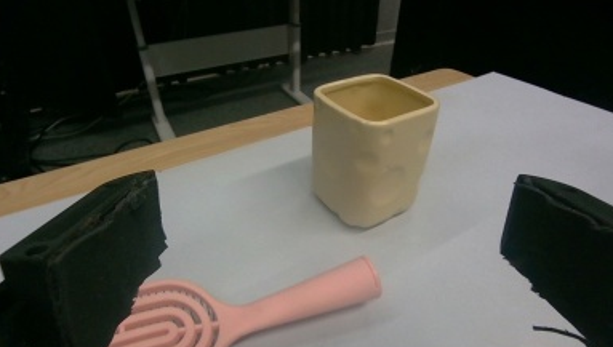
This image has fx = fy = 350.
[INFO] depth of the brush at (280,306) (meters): 0.23
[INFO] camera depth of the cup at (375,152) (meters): 0.26
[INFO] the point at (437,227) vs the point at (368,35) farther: point at (368,35)
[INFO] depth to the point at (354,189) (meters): 0.29
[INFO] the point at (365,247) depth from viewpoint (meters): 0.30
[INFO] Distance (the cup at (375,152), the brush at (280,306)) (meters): 0.13
